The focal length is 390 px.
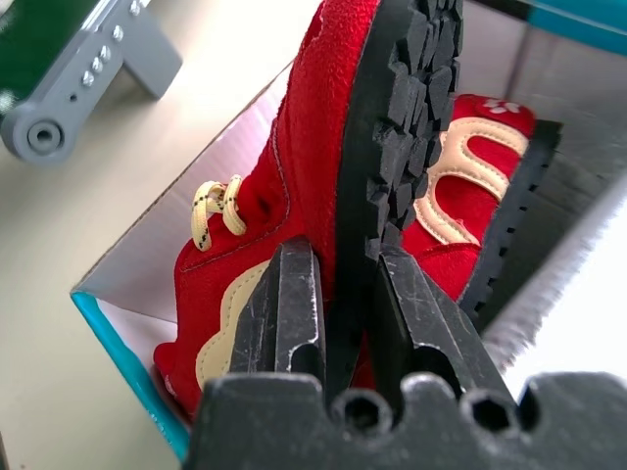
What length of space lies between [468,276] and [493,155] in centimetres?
6.4

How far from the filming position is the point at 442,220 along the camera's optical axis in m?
0.139

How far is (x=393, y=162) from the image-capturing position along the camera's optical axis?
81 mm

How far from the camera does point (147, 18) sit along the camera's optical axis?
263 millimetres

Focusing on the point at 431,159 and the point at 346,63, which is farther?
the point at 431,159

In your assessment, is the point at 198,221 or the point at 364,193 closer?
the point at 364,193

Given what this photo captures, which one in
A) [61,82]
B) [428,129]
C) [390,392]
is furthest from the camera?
[61,82]

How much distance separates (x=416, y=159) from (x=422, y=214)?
44mm

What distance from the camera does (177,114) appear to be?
0.265 m

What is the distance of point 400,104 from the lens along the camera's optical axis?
7.8cm

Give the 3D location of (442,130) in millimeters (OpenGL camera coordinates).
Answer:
(39, 31, -113)

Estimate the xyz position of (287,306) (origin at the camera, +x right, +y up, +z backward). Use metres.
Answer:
(-0.004, -0.012, -0.067)

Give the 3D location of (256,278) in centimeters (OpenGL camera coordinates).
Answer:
(-1.6, -1.3, -11.6)

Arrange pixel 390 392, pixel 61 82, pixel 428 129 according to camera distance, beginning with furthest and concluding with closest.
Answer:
pixel 61 82
pixel 428 129
pixel 390 392

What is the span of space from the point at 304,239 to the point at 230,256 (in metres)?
0.044

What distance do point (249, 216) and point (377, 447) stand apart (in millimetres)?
91

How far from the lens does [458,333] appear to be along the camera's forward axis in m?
0.066

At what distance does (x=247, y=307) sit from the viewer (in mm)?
74

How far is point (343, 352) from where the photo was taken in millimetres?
87

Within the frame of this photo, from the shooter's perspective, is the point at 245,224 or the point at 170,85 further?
the point at 170,85

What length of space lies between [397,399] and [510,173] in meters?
0.128

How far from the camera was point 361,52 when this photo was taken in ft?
0.252

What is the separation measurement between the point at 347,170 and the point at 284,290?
28mm
